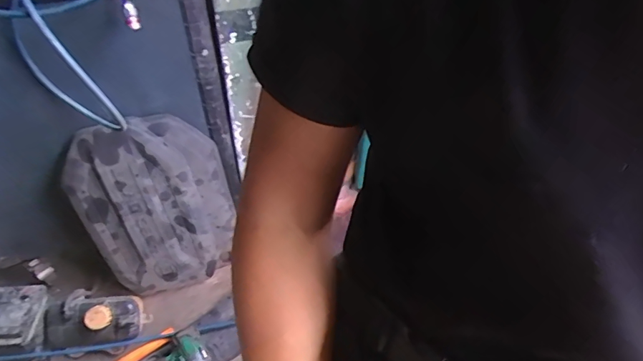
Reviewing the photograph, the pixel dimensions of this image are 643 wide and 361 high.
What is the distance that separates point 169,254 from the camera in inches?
53.74

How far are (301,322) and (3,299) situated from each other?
4.291ft

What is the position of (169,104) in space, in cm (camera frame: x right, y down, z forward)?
(-41.8, -20.8, 126.9)

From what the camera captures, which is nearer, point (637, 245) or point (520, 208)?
point (637, 245)

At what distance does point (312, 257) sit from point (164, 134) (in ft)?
3.241

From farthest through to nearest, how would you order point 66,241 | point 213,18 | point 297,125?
1. point 66,241
2. point 213,18
3. point 297,125

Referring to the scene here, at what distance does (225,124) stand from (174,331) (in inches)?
25.44

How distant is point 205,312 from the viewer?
4.821 feet

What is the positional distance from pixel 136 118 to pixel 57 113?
0.246m

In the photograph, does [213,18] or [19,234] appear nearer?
[213,18]

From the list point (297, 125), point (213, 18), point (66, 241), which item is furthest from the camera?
point (66, 241)

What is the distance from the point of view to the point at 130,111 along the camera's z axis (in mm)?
1196

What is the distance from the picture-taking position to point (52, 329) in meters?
1.307

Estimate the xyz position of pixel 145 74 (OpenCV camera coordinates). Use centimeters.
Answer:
(-43.8, -26.5, 115.9)

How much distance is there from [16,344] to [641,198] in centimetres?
149.3

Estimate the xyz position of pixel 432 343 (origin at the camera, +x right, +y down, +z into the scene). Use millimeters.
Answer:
(69, 101, 264)

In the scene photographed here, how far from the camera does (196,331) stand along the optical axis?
4.404 feet

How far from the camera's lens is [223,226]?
1.440 meters

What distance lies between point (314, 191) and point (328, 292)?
0.265 ft

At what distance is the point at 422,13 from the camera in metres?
0.331

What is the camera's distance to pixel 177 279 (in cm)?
147.1

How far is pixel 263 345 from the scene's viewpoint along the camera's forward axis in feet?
1.041

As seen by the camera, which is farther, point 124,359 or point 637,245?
point 124,359
